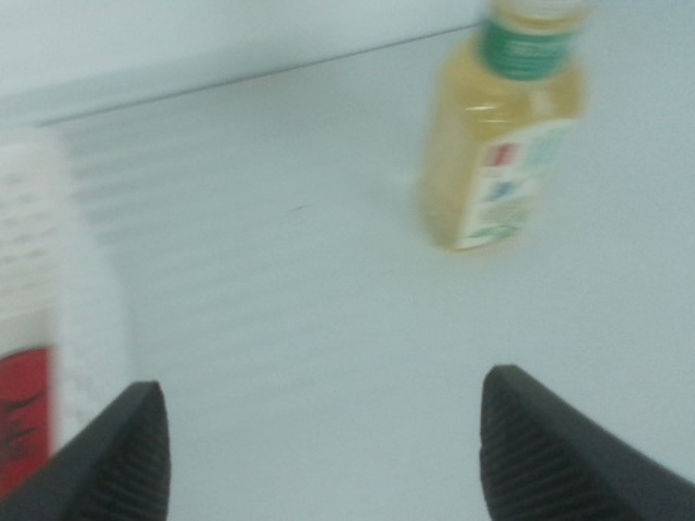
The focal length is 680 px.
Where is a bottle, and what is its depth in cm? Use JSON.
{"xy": [510, 83], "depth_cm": 31.6}
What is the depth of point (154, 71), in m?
0.479
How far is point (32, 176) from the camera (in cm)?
32.1
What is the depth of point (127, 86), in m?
0.483
